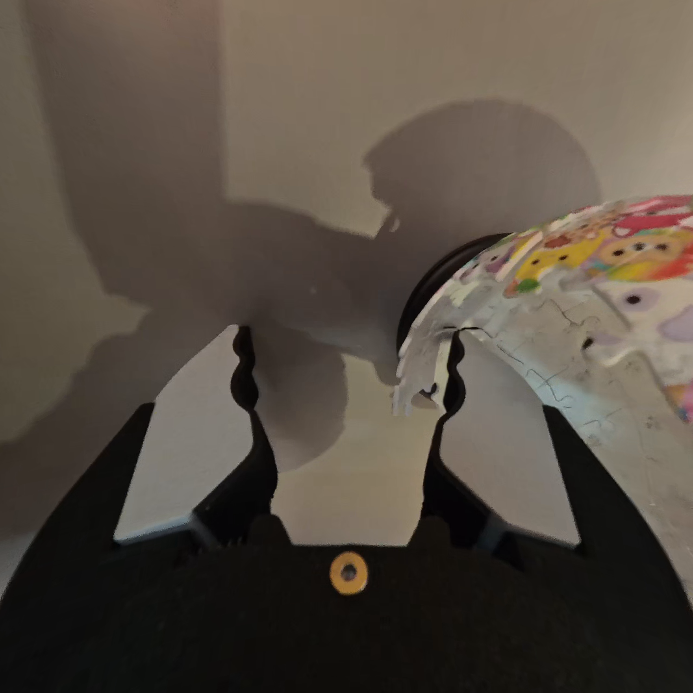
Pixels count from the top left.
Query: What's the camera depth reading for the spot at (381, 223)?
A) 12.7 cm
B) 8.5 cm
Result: A
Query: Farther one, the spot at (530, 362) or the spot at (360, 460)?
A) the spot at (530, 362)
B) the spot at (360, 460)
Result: B
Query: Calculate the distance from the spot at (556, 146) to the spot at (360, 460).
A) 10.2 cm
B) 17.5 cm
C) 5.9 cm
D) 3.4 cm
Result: B
